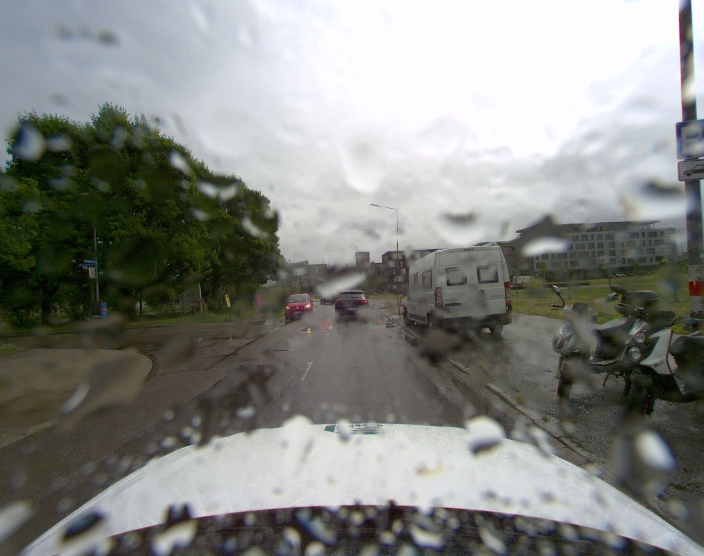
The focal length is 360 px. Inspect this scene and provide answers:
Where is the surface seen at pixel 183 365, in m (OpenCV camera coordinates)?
(-3.86, 1.99, 8.06)

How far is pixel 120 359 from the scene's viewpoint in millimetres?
9671

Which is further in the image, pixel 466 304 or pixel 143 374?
pixel 466 304

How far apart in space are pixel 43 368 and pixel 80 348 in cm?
462

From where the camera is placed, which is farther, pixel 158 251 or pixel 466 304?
pixel 158 251

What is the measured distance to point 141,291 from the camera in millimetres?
32276

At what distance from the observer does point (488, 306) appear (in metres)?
9.53

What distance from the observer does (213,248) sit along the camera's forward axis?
35.1 metres

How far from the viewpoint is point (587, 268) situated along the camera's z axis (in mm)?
19816

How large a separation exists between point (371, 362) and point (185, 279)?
36.0 meters

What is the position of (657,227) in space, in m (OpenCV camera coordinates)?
(3.65, -0.59, 4.33)

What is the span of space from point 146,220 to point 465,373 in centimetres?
2617

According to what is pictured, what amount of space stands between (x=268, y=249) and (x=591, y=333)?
3123 centimetres

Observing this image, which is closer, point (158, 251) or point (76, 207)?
point (76, 207)

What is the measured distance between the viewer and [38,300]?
113 ft

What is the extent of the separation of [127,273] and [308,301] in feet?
39.5

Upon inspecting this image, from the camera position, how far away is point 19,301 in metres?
29.9

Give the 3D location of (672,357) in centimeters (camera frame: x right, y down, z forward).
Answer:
(343, 85, 384)

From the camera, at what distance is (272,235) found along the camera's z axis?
36729 mm

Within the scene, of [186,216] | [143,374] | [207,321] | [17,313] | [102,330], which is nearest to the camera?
[143,374]

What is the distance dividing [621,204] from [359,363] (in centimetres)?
491

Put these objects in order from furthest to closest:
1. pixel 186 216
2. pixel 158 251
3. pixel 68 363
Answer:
pixel 186 216
pixel 158 251
pixel 68 363

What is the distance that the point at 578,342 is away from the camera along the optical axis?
14.6ft
